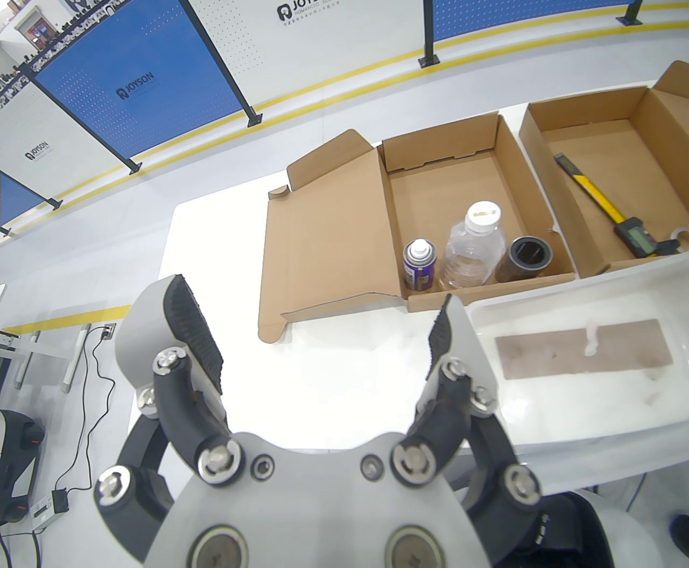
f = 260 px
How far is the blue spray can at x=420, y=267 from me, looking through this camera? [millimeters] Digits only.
350
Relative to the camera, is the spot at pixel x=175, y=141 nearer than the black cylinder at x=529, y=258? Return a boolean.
False
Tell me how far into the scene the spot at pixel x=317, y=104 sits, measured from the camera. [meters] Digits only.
2.073
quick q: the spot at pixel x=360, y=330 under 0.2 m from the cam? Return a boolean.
False
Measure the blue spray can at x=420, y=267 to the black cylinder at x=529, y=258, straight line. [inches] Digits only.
5.8
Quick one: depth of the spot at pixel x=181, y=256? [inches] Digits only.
25.0
